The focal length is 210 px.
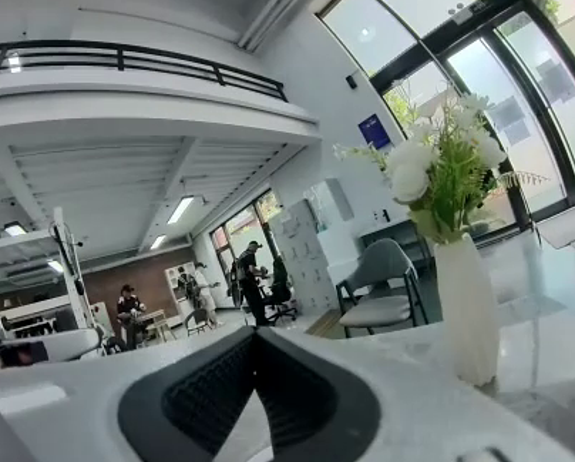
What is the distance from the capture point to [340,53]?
8.796 feet

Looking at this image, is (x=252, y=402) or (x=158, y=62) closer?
(x=252, y=402)

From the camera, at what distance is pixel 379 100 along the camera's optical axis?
2585 mm

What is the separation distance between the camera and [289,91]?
133.91 inches

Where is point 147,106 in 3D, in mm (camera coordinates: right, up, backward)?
(-1160, 1066, -1425)

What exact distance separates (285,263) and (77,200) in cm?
346.8

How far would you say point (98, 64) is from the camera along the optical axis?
1.348 meters

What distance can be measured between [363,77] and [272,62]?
6.216 ft

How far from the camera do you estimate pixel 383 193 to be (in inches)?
112.46

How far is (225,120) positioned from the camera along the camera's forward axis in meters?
2.001

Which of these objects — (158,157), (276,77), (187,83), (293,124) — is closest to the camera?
(187,83)

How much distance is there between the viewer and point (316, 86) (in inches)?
120.64

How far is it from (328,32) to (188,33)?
2.252m

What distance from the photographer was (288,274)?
160.02 inches

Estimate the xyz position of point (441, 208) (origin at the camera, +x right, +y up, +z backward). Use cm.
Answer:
(16.9, 2.3, -21.2)

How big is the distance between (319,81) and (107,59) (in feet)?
9.666

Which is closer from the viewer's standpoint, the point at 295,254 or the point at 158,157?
the point at 158,157
